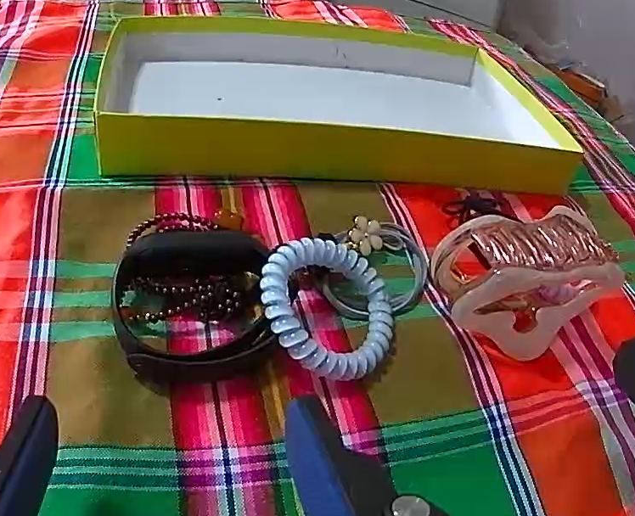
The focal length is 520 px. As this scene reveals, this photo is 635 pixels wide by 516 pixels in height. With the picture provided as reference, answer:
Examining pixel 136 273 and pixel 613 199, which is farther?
pixel 613 199

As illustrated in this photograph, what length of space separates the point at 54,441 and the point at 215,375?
6.5cm

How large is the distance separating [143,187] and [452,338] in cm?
15.1

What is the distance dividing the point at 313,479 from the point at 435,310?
0.124 meters

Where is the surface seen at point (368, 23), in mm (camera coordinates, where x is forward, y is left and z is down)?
(462, -59, -219)

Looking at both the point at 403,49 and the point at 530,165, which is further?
the point at 403,49

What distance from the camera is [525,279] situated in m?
0.180

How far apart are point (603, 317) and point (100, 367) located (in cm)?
23.4

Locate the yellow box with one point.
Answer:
(332, 154)

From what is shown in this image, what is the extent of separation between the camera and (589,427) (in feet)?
0.595

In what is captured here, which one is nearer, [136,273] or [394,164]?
[136,273]

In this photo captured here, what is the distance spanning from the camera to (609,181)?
346 millimetres

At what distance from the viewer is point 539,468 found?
0.165 meters

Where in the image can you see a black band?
(178, 365)

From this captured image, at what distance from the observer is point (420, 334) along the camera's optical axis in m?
0.200

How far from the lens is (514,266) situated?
0.180 meters

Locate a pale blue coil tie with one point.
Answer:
(328, 307)

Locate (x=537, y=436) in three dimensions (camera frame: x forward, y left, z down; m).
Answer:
(0.175, -0.086, 0.063)

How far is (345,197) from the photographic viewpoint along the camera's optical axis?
0.817 ft

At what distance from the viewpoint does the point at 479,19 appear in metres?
0.931
